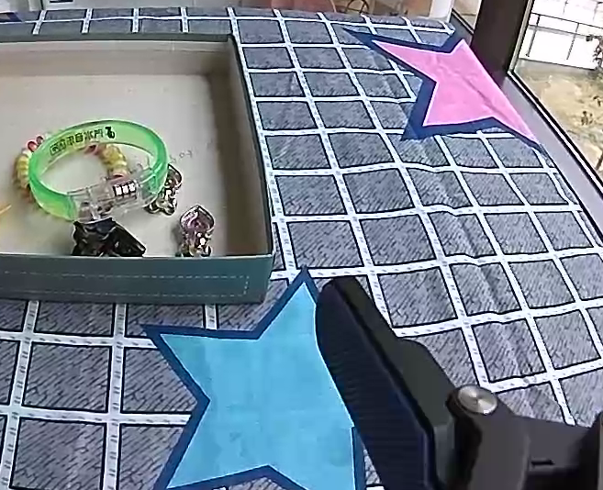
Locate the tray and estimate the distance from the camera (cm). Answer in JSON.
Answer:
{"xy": [2, 276], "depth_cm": 23.3}

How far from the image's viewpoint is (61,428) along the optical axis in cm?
21.5

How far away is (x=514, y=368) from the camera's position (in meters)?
0.274

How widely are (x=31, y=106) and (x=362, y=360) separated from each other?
331 mm

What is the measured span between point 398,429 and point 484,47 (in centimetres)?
129.7

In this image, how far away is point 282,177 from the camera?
1.118 ft

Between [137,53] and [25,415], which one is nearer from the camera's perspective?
[25,415]

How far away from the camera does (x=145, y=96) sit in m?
0.372

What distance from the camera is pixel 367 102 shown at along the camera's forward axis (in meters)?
0.409

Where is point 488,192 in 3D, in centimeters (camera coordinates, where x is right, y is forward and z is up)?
(12.6, 36.3, 2.9)

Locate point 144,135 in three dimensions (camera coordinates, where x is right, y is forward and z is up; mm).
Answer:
(-87, 300, 61)

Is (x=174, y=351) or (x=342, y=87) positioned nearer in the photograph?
(x=174, y=351)

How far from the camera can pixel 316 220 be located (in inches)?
12.65

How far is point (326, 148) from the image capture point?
36.6 centimetres

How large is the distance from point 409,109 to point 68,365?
0.978 feet

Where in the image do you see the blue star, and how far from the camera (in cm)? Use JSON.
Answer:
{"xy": [259, 409], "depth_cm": 24.0}

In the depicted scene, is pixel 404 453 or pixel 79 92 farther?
pixel 79 92

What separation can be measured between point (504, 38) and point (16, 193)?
1.177 meters

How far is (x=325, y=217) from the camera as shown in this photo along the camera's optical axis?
1.066ft
